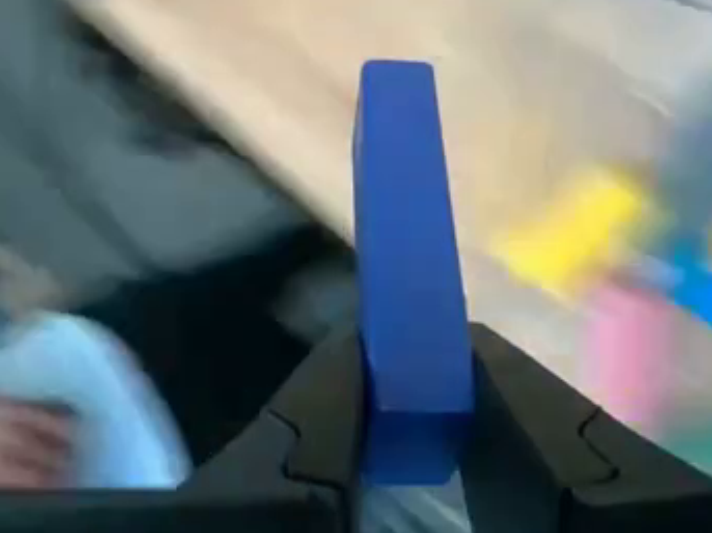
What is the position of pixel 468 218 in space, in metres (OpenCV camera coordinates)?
(0.064, -0.028, 0.385)

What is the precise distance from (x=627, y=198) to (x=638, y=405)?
4.77 inches

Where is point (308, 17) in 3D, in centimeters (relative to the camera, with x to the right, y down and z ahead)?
(-2.9, -15.3, 40.4)

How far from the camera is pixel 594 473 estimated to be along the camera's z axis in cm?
6.2

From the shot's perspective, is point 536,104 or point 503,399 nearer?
point 503,399

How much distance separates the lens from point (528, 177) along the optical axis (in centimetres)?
34.6

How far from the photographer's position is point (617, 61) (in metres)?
0.293

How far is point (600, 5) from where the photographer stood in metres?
0.288

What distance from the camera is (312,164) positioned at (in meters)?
0.455

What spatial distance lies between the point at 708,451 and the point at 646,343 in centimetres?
6.3

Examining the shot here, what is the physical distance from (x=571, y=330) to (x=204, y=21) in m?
0.325

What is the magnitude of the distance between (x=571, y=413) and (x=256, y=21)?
41.3 centimetres

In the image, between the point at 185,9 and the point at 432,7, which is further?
the point at 185,9

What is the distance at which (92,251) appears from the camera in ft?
6.851

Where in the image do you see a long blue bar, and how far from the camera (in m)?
(395,231), 0.107 m

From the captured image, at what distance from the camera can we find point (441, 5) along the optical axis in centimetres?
34.0

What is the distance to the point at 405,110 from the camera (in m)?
0.123
